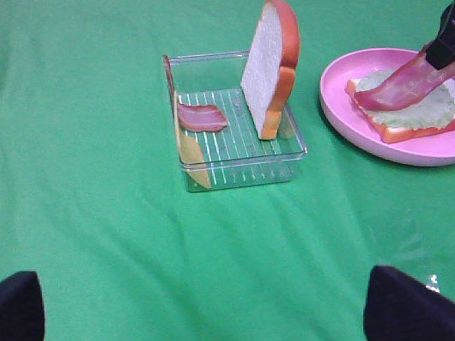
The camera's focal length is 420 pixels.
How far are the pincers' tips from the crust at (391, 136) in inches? Around 17.4 inches
